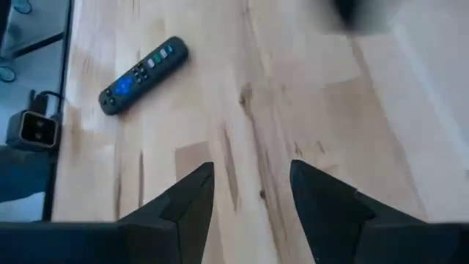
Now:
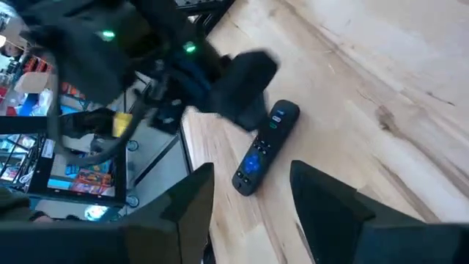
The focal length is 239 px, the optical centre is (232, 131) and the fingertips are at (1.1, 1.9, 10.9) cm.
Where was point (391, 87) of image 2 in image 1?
[264, 71]
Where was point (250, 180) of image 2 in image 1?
[116, 101]
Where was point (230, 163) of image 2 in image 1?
[107, 79]
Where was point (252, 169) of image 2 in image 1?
[121, 91]
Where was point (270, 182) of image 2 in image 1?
[136, 110]
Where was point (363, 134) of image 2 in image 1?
[224, 100]
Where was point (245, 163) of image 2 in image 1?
[118, 83]
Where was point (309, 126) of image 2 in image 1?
[191, 74]
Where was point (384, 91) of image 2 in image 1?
[258, 71]
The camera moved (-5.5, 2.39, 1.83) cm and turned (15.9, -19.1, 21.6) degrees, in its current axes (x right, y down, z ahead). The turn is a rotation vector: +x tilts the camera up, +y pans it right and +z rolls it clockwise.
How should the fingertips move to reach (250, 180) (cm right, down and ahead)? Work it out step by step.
In image 1: (116, 101)
Lens distortion: small
Corrected for the turn = (116, 101) rotated by (-15.9, 19.1, -21.6) degrees = (210, 194)
Shift in x = 210 - 250 = -40 px
Pixels from centre = 210 - 232 = -22 px
Depth = (focal length * move right - pixels from centre * move ahead) / shift = (239 * (-5.5) - (-22) * 1.83) / (-40) = (-1314.5 - (-40.26)) / (-40) = -1274.24 / (-40) = 31.9 cm
Right of the camera = (x - centre x) * depth / focal length = (250 - 232) * 31.9 / 239 = 2.4 cm
Down from the camera = (y - centre y) * depth / focal length = (180 - 131) * 31.9 / 239 = 6.5 cm
Offset = (right, down, depth) - fingertips = (2.4, 6.5, 31.9) - (1.1, 1.9, 10.9) = (1.3, 4.6, 21.0) cm
If I closed now, would that point be between the fingertips? no
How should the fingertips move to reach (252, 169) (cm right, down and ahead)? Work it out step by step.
In image 1: (121, 91)
Lens distortion: small
Corrected for the turn = (121, 91) rotated by (-15.9, 19.1, -21.6) degrees = (211, 183)
Shift in x = 211 - 252 = -41 px
Pixels from centre = 211 - 232 = -21 px
Depth = (focal length * move right - pixels from centre * move ahead) / shift = (239 * (-5.5) - (-21) * 1.83) / (-41) = (-1314.5 - (-38.43)) / (-41) = -1276.07 / (-41) = 31.1 cm
Right of the camera: about 2.5 cm
Down from the camera: about 4.8 cm
Offset = (right, down, depth) - fingertips = (2.5, 4.8, 31.1) - (1.1, 1.9, 10.9) = (1.4, 2.9, 20.2) cm
If I closed now, would that point be between the fingertips? no
